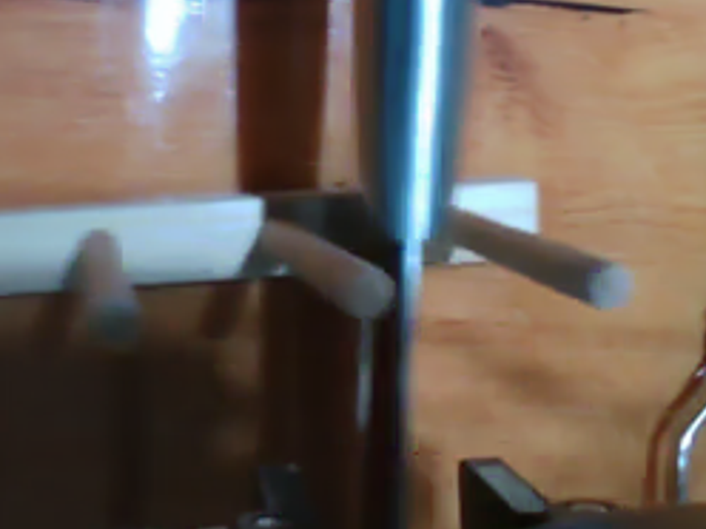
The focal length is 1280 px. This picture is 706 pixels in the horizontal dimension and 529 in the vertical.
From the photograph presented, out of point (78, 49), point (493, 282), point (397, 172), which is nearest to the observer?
point (397, 172)

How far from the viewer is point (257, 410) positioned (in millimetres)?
329

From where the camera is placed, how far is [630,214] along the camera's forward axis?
344 millimetres

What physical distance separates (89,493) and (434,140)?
14.7 cm

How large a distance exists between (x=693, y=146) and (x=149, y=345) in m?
0.148

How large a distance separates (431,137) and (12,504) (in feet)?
0.516

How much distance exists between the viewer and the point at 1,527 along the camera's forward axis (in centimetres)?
31.8

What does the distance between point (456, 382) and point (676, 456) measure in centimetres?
5.9

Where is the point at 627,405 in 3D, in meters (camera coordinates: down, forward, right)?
(0.036, 0.349, 0.070)

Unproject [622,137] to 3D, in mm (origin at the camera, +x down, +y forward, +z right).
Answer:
(-33, 341, 68)

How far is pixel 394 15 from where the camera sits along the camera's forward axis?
0.223 metres

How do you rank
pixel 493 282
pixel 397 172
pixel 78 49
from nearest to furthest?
pixel 397 172 < pixel 78 49 < pixel 493 282

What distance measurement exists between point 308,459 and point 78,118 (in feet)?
0.344

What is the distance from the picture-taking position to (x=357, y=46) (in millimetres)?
231

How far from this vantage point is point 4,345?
31.3 centimetres

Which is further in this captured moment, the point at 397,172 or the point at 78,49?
the point at 78,49

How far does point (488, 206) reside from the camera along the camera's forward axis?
32.4 cm

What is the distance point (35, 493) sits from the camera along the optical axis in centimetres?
31.9

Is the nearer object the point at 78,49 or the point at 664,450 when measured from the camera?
the point at 78,49

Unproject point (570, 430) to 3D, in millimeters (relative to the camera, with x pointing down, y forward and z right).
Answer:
(43, 346, 55)

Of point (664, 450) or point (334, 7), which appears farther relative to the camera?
point (664, 450)

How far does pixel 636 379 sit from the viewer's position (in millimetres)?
349

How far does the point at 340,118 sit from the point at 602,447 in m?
0.109
